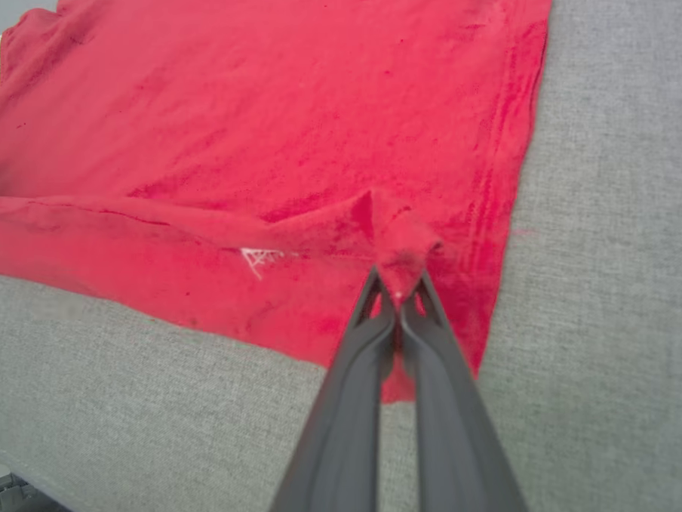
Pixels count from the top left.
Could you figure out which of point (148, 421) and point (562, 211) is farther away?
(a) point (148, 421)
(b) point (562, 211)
(a)
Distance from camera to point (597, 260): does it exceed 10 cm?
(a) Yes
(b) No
(a)
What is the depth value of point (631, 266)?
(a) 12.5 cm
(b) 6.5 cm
(a)
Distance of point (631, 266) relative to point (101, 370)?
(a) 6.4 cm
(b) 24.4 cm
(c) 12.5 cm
(b)
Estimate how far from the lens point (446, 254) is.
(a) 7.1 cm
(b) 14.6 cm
(b)
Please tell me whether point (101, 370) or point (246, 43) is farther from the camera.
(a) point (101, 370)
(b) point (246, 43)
(b)
